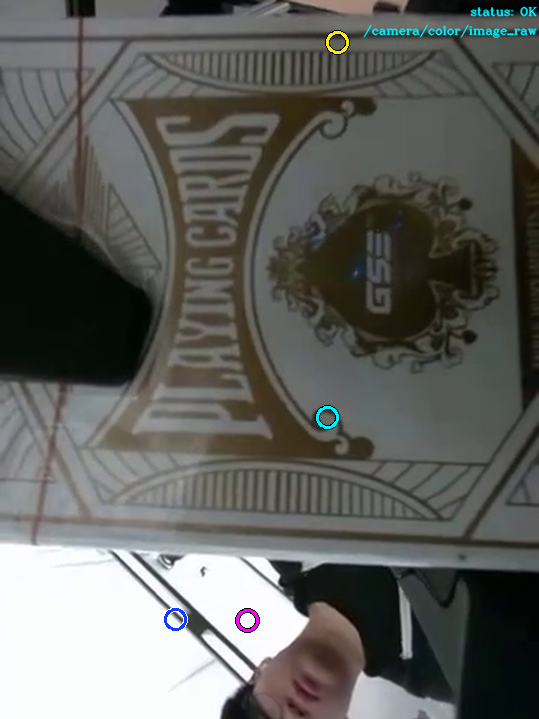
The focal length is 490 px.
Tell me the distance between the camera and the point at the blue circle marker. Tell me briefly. Maybe 298.9 centimeters.
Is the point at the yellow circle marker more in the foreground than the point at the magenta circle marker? Yes.
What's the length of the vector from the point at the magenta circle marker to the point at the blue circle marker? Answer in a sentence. The distance is about 51.2 centimeters.
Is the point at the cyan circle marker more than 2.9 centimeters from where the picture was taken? Yes.
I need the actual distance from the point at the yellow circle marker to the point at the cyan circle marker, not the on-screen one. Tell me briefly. roughly 4.6 centimeters
